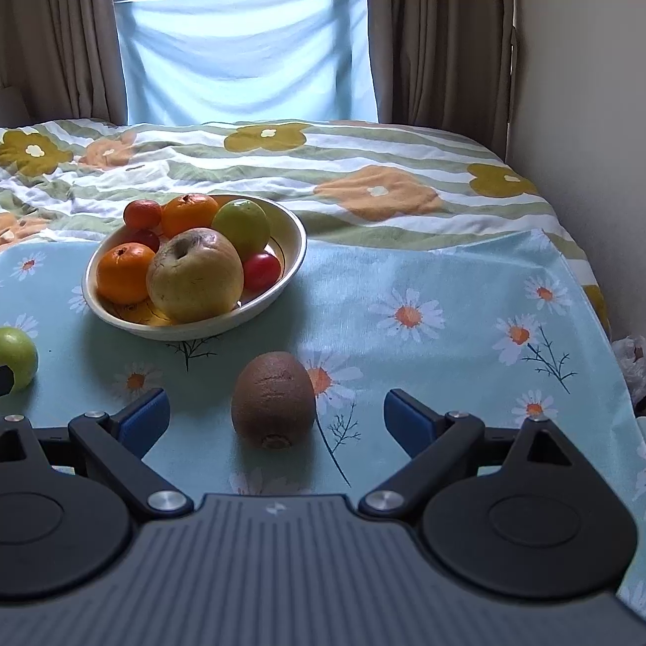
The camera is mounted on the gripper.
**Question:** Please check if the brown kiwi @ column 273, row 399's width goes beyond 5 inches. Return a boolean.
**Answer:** False

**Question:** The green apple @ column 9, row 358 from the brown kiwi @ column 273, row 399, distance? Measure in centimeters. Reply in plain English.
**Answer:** The real-world distance between the green apple @ column 9, row 358 and the brown kiwi @ column 273, row 399 is approximately 20.5 centimeters.

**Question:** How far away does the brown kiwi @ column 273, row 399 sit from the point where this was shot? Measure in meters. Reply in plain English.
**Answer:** The distance between the lens and the brown kiwi @ column 273, row 399 is 0.200 meters.

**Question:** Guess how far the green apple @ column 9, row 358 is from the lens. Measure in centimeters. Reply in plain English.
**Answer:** Measured from the camera, the green apple @ column 9, row 358 is 23.0 centimeters away.

